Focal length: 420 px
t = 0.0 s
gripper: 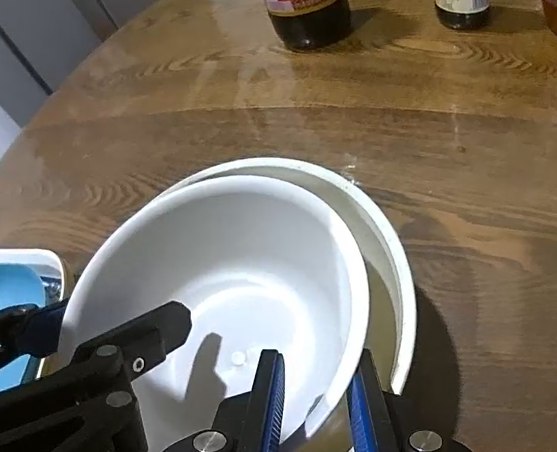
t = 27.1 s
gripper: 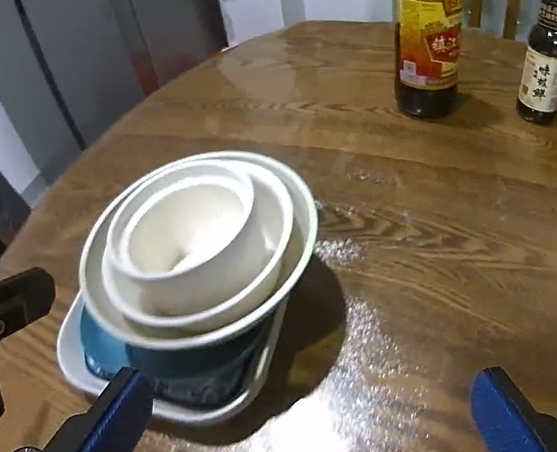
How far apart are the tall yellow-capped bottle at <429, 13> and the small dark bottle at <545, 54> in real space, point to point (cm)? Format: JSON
{"result_cm": 12.3}
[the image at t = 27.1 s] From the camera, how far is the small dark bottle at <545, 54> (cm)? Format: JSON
{"result_cm": 31.1}
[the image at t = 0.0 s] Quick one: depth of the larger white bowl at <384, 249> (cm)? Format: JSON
{"result_cm": 14.1}
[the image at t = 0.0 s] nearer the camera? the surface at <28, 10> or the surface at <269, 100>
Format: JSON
{"result": "surface at <269, 100>"}
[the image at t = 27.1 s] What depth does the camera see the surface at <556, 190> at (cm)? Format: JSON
{"result_cm": 30.1}
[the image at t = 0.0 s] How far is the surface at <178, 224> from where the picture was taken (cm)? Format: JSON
{"result_cm": 16.8}
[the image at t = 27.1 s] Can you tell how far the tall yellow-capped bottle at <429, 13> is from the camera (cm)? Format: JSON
{"result_cm": 30.4}
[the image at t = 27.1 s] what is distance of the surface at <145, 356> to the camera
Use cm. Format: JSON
{"result_cm": 22.6}
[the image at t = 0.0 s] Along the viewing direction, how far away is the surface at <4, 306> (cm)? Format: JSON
{"result_cm": 25.9}
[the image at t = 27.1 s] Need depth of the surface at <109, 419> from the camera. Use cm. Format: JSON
{"result_cm": 8.5}
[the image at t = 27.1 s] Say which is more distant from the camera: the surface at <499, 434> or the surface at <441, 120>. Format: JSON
{"result": "surface at <441, 120>"}
